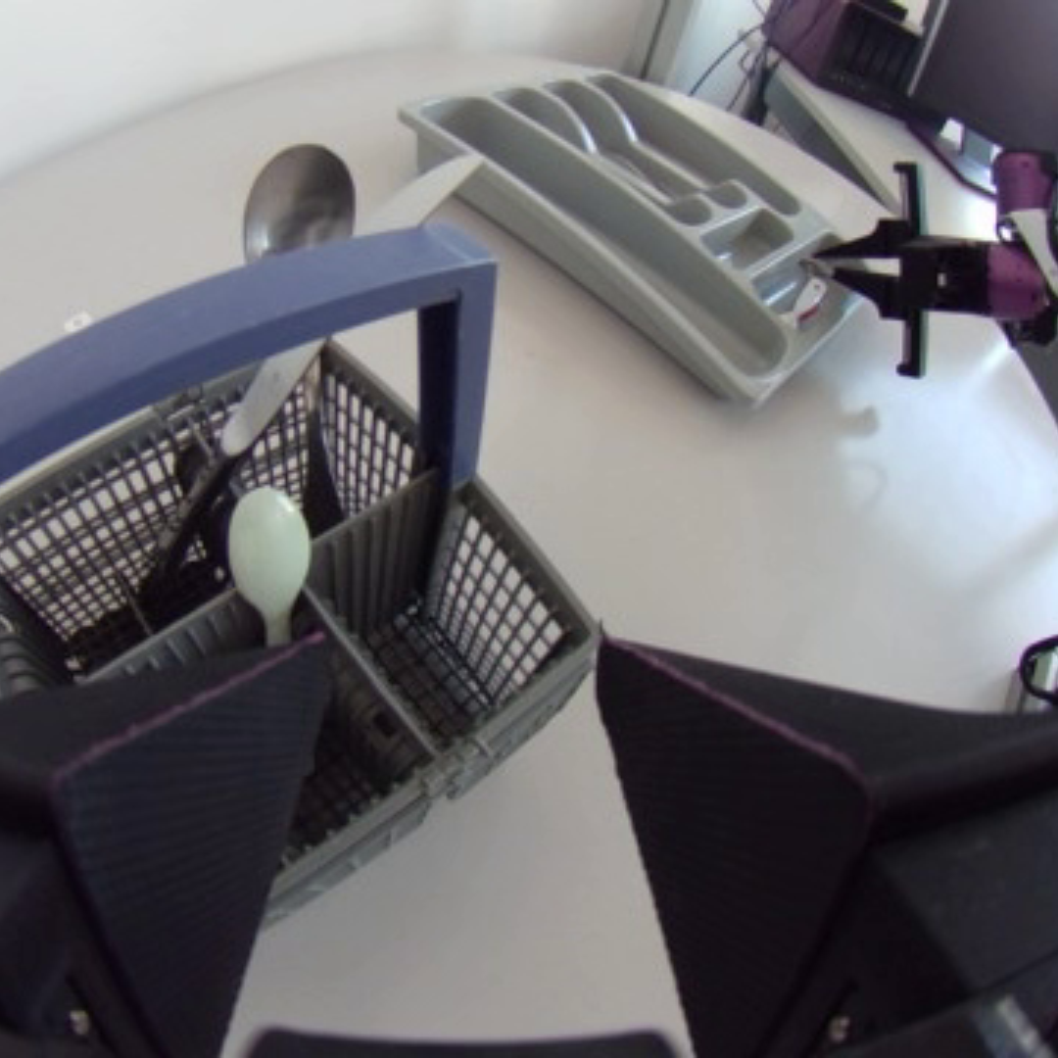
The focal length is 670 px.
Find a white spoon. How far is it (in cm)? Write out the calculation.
Location: (268, 545)
Edge pixels: (230, 565), (310, 565)
Apparent size = 310 - 230 = 80 px
Real size ≈ 2.2 cm
Depth = focal length · real size / apparent size = 670 · 2.2 / 80 = 18.4 cm
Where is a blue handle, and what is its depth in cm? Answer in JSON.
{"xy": [107, 398], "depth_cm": 9.3}
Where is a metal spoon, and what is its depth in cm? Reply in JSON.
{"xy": [298, 201], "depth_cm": 20.3}
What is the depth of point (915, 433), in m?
0.435
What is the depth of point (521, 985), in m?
0.216
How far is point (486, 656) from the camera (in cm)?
26.3
